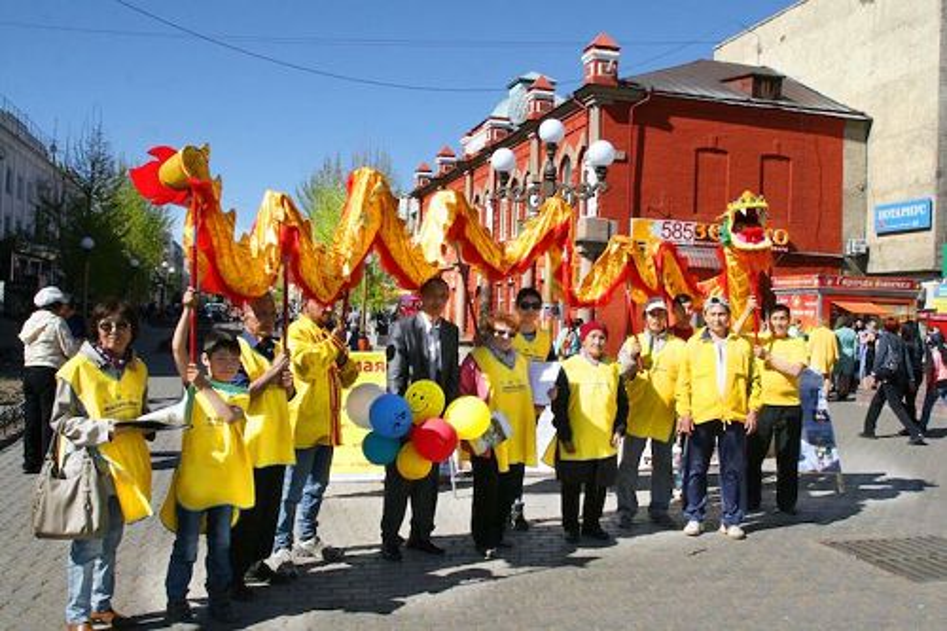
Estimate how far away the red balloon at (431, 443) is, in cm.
559.0
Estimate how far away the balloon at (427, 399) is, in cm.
571.3
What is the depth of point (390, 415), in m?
5.512
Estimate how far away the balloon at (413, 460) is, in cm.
570.7
